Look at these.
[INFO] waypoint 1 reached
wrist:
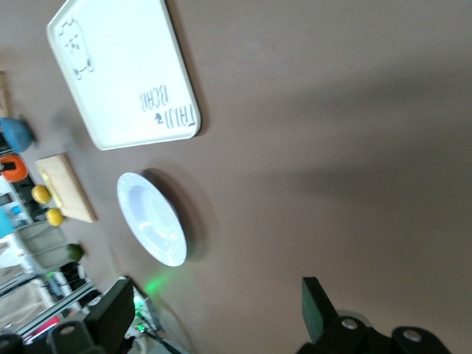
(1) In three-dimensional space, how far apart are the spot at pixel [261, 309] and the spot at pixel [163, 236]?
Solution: 0.259 metres
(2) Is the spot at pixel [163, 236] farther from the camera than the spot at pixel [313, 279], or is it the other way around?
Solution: the spot at pixel [163, 236]
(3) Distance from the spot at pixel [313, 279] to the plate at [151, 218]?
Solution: 0.543 metres
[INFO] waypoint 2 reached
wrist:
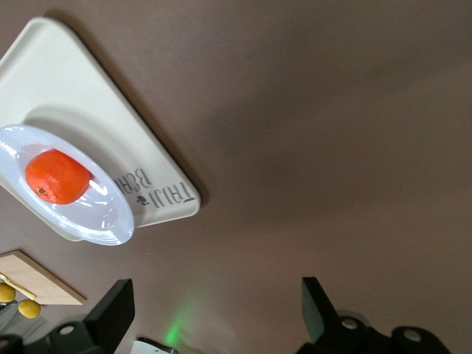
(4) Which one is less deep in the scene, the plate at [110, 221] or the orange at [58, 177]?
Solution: the orange
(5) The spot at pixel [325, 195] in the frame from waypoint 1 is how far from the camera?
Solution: 0.328 metres
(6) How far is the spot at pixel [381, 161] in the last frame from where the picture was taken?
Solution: 0.257 metres
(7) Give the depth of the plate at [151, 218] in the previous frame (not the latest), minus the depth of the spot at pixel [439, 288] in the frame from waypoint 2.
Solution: 0.299 metres
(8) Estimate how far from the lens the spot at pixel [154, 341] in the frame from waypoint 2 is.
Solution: 0.900 metres
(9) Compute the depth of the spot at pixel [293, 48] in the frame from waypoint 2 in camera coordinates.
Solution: 0.222 metres
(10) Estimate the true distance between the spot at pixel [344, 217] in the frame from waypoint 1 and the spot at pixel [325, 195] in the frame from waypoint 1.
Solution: 0.033 metres
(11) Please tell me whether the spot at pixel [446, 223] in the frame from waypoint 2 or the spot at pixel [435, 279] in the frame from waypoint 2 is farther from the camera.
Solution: the spot at pixel [435, 279] in the frame from waypoint 2
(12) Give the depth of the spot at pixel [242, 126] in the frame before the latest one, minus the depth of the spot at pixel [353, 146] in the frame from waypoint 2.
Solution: 0.109 metres
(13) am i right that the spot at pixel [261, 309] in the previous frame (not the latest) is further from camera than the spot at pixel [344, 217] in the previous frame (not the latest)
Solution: yes
